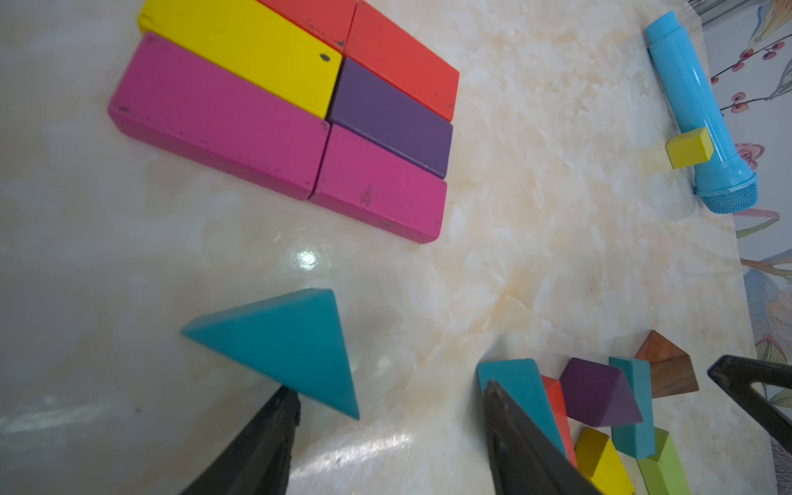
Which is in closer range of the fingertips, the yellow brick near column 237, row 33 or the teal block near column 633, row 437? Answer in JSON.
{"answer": "yellow brick"}
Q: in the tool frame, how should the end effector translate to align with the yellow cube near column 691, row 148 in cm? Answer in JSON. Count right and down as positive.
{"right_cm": 33.8, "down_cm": -3.4}
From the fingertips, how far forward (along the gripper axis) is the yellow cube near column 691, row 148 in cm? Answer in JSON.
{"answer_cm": 26.0}
